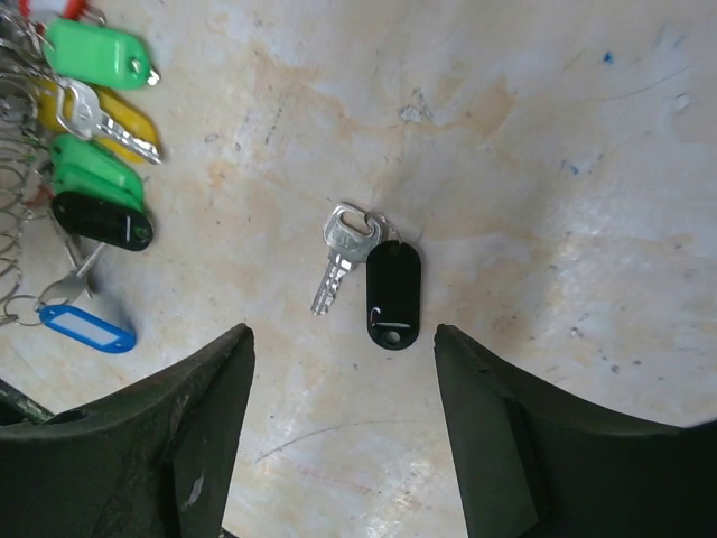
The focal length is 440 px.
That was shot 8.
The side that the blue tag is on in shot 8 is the left.
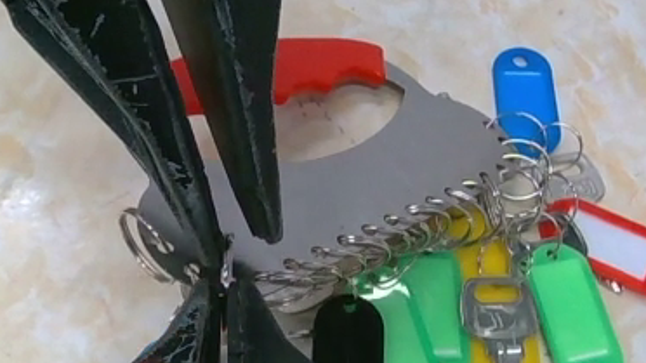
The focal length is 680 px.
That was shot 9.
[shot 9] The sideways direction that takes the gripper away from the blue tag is left.
